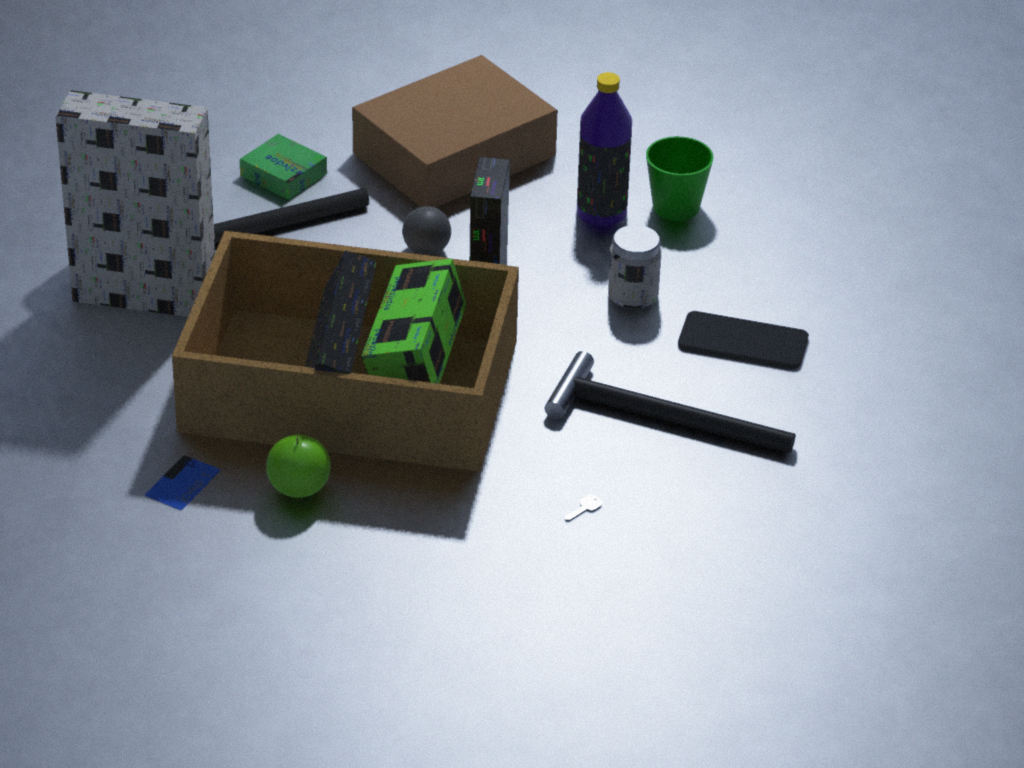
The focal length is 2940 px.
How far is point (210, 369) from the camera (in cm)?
354.9
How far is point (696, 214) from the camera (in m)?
3.997
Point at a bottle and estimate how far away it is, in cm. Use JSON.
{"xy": [604, 155], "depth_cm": 390.1}
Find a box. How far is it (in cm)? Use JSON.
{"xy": [341, 315], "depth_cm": 356.6}
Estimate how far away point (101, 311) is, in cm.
380.6
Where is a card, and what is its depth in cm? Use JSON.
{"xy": [182, 482], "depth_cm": 354.9}
